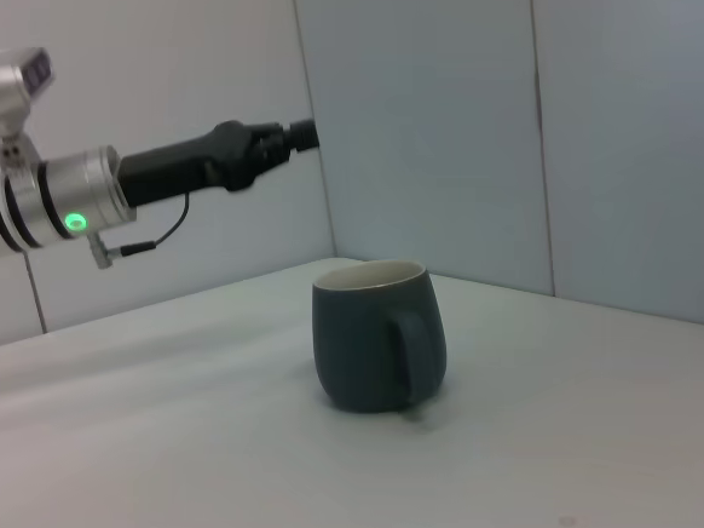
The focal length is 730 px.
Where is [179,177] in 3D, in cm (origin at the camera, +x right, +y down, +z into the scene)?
(-13.1, -6.6, 56.2)

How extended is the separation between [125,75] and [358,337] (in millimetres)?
519

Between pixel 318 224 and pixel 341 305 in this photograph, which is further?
pixel 318 224

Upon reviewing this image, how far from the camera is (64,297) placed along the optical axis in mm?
848

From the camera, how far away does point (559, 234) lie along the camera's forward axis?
666mm

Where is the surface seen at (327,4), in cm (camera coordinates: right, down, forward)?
(-2.9, -30.9, 87.7)

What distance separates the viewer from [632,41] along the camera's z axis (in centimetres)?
55.7

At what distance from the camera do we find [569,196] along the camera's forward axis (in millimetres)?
645

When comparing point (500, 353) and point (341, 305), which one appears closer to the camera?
point (341, 305)

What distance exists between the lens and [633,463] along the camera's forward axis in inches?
15.44

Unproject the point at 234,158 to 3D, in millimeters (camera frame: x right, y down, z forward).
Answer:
(-90, -81, 563)

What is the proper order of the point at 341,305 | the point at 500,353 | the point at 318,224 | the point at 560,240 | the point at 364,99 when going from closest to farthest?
1. the point at 341,305
2. the point at 500,353
3. the point at 560,240
4. the point at 364,99
5. the point at 318,224

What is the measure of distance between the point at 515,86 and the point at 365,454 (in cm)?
38.0

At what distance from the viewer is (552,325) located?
619 mm

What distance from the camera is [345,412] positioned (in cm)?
50.7

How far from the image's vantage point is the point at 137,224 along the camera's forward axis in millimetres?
879

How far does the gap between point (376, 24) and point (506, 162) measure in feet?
0.764

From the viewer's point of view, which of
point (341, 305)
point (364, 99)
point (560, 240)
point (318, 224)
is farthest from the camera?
point (318, 224)

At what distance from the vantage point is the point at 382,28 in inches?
31.57

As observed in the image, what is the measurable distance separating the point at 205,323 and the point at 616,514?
513 millimetres

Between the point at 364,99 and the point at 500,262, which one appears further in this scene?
the point at 364,99

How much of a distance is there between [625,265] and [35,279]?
62.2 centimetres

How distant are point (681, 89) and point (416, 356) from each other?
27.9cm
